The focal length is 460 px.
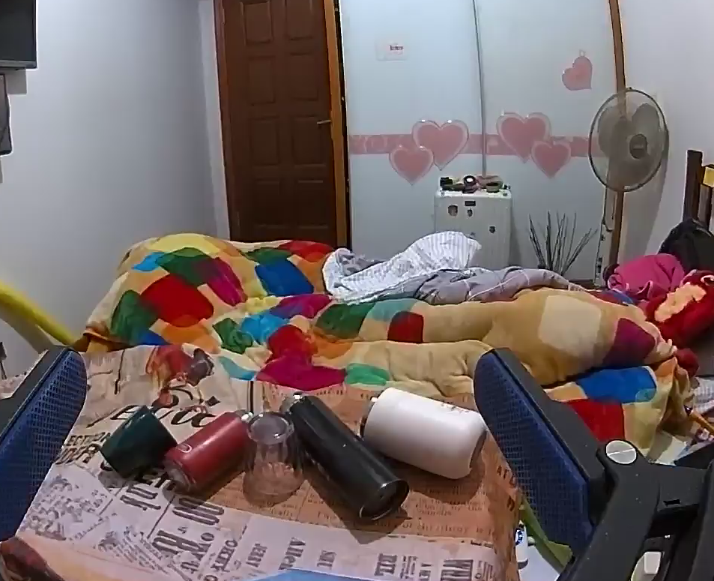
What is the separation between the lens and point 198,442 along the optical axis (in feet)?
1.655

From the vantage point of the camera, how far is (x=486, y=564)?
0.401 m

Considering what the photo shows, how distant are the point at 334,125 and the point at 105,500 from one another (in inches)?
82.73

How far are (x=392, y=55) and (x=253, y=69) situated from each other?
1.145 metres

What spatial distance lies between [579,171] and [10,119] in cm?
257.8

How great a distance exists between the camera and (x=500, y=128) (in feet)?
7.066

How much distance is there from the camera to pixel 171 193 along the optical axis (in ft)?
8.281

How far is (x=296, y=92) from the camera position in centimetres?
279.5

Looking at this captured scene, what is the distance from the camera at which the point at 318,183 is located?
3004mm

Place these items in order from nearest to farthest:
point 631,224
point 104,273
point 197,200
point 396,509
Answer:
point 396,509 < point 104,273 < point 631,224 < point 197,200

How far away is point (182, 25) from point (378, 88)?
4.548 ft

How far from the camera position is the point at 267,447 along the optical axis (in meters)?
0.485

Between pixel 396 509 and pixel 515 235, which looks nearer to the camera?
pixel 396 509

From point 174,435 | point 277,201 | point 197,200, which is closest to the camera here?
point 174,435

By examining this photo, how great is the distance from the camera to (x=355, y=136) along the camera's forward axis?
2282mm

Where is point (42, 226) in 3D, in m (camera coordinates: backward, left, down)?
(-1.487, 1.213, -0.217)

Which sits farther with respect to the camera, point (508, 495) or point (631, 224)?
point (631, 224)

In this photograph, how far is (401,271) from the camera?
1262 mm

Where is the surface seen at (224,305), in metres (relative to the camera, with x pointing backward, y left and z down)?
(-1.095, 0.320, 0.040)

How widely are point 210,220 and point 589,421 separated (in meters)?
2.879

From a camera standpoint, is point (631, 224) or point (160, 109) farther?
point (160, 109)

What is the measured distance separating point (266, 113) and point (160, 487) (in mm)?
2792

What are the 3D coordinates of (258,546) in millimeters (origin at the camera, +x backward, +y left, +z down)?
(-433, 90, 276)
